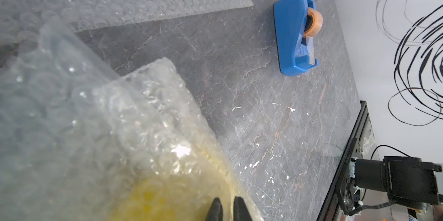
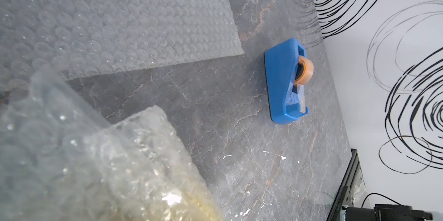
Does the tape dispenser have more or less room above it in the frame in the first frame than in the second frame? less
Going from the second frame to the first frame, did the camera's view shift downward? yes
